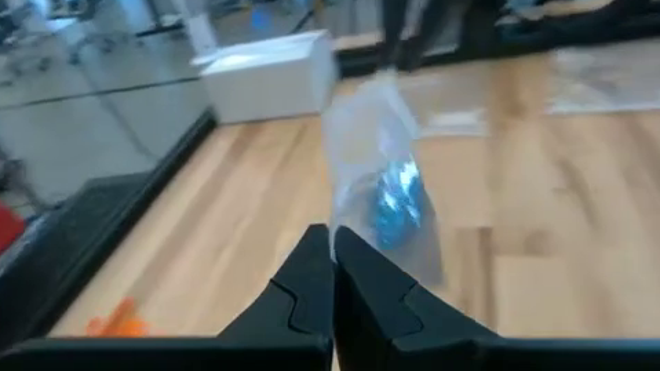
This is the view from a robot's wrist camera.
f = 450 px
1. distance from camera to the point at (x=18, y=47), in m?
4.418 m
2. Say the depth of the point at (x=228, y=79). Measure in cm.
57.9 cm
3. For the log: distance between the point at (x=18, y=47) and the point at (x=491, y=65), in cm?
537.5 cm
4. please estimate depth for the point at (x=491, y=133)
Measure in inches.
18.3 in
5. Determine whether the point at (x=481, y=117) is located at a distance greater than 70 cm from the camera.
no
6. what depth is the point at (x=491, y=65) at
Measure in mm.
585 mm
